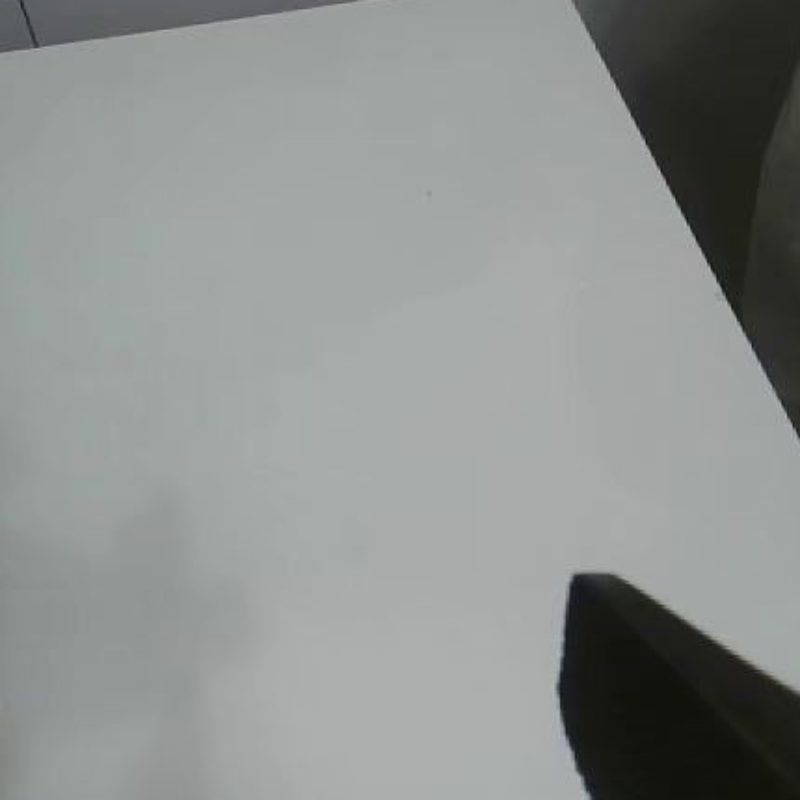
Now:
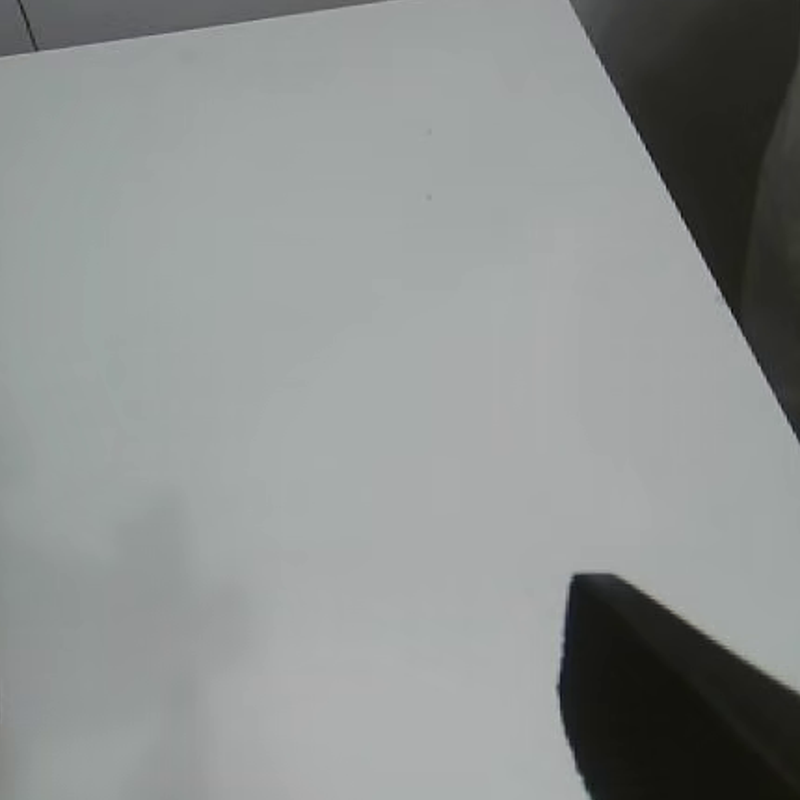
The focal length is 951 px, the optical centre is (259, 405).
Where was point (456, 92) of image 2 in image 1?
[457, 89]
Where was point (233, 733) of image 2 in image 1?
[232, 732]
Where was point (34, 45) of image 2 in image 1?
[33, 41]
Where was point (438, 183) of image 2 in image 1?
[438, 181]
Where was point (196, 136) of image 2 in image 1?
[196, 133]
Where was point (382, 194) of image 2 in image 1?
[382, 192]
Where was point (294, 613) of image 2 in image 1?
[294, 611]
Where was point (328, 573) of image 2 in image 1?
[328, 572]
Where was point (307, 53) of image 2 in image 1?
[308, 49]
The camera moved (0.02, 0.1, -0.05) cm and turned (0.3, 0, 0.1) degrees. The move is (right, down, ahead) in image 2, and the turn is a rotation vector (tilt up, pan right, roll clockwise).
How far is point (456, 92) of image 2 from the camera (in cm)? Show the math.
Match in image 1: (457, 89)
Lens distortion: small
With the camera's turn undone = (457, 89) rotated by (-0.3, 0, -0.1) degrees = (456, 94)
Shift in y = 94 - 92 = 2 px, too small to triangulate
Depth ~ 52.5 cm
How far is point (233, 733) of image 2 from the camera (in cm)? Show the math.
Match in image 1: (232, 732)
Lens distortion: small
With the camera's turn undone = (232, 732) rotated by (-0.3, 0, -0.1) degrees = (233, 738)
Shift in y = 738 - 733 = 5 px, too small to triangulate
Depth ~ 30.9 cm
